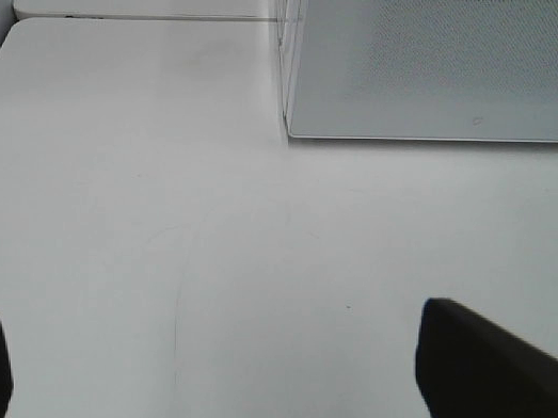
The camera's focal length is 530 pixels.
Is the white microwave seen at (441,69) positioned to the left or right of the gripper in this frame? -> Confirmed: right.
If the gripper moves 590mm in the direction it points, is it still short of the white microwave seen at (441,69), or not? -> Nope
